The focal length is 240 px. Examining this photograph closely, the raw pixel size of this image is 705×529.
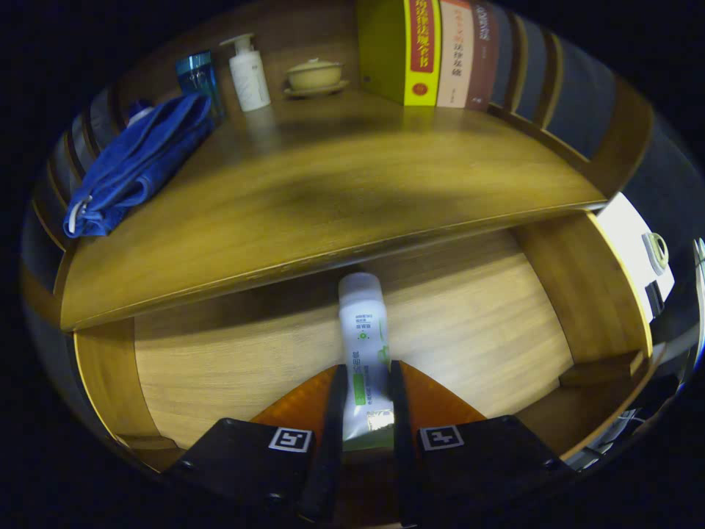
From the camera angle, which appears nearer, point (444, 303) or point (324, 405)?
point (324, 405)

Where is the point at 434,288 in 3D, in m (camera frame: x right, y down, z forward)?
(0.070, 0.023, 0.198)

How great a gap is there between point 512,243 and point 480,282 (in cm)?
7.5

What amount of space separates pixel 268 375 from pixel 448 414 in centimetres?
14.4

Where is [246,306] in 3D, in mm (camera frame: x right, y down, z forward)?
(-94, 41, 195)

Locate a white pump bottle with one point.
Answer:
(248, 73)

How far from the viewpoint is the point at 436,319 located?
7.26 inches

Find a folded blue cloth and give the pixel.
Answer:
[136, 165]

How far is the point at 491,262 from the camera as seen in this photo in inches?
8.13

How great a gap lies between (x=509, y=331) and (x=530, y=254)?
0.098 m

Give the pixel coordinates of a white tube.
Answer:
(363, 330)

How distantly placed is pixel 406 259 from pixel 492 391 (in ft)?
0.515

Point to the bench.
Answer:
(305, 198)

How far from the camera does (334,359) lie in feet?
0.549

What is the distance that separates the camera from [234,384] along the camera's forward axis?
0.159 meters

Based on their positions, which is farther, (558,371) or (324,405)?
(558,371)

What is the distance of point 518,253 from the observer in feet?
0.694

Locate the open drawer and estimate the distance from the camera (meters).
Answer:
(481, 323), 0.180 meters

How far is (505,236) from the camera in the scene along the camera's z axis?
22.3cm

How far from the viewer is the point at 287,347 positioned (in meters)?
0.175

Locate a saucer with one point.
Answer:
[316,91]

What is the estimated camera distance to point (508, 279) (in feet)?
0.648
